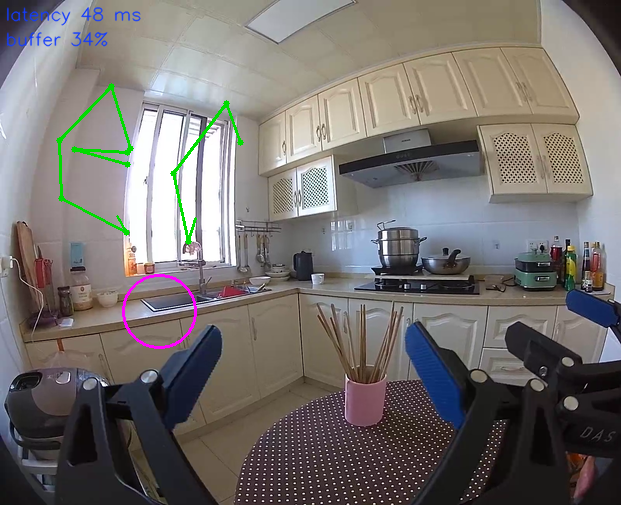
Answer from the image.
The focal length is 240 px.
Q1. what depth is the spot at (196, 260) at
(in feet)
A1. 5 feet.

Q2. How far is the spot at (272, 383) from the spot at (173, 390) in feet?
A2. 5 feet.

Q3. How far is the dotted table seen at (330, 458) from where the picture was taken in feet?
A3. 1 foot.

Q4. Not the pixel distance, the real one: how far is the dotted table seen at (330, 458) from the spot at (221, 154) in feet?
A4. 7 feet.

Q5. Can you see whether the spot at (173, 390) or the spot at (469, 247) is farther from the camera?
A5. The spot at (469, 247).

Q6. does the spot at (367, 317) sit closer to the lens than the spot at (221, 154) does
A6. Yes.

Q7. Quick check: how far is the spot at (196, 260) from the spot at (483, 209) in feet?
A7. 7 feet.

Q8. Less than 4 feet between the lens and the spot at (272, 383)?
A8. No.

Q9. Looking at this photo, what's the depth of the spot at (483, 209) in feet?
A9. 4 feet.

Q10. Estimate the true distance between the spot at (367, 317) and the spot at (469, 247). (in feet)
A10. 3 feet.

